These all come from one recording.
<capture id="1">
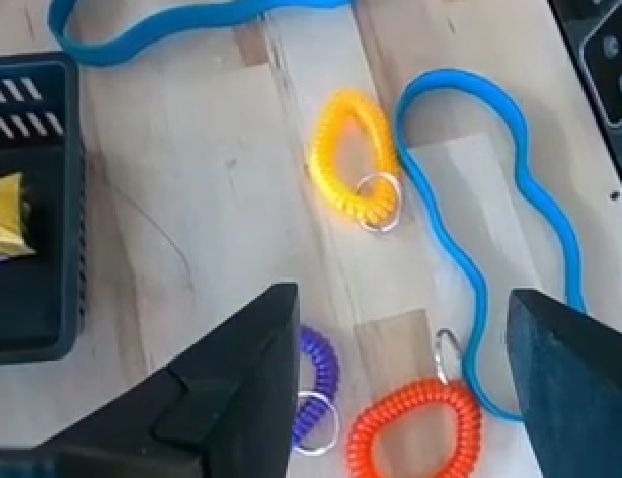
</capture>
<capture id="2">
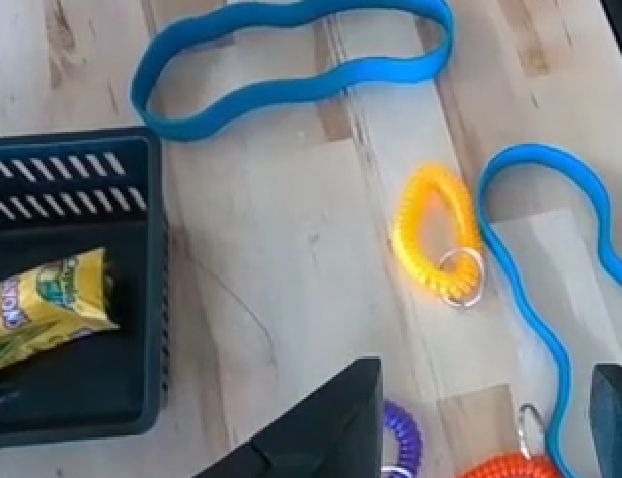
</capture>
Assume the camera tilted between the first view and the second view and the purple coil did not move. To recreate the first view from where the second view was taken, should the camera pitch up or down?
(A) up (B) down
(B) down
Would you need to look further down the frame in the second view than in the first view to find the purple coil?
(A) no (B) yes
(B) yes
